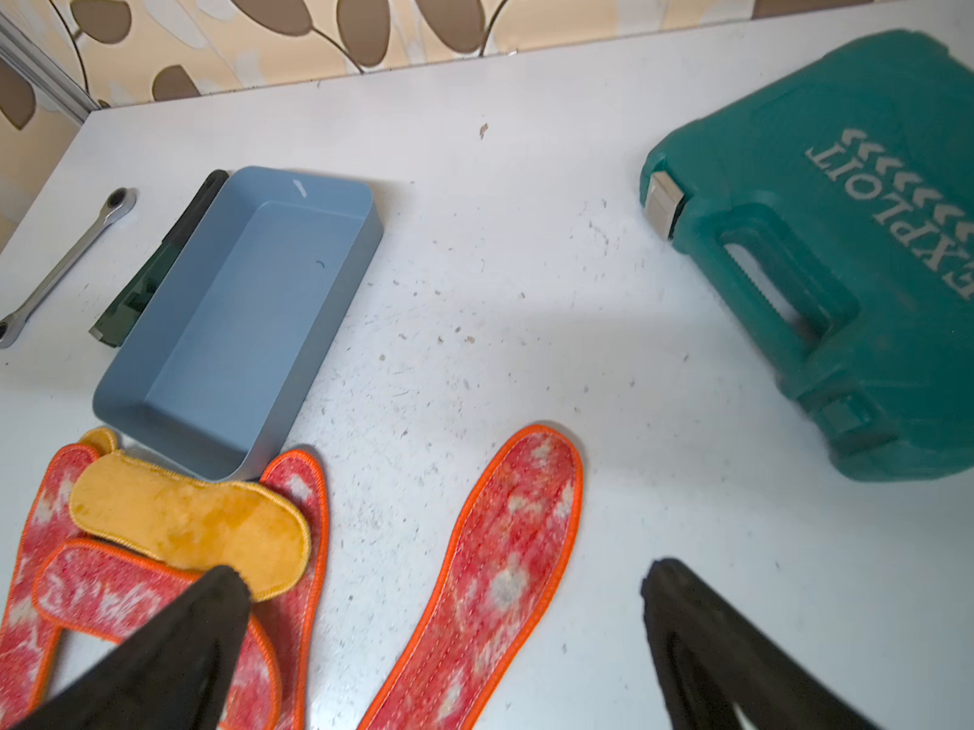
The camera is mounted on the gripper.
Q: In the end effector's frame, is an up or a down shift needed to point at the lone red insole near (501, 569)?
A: down
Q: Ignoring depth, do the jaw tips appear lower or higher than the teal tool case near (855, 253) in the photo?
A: lower
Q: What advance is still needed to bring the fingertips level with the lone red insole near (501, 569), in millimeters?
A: 116 millimeters
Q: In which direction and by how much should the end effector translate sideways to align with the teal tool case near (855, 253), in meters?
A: right by 0.24 meters
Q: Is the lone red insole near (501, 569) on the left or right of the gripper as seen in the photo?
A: right
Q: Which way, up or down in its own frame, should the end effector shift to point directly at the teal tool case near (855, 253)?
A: up
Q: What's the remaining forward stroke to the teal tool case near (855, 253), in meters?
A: 0.17 meters
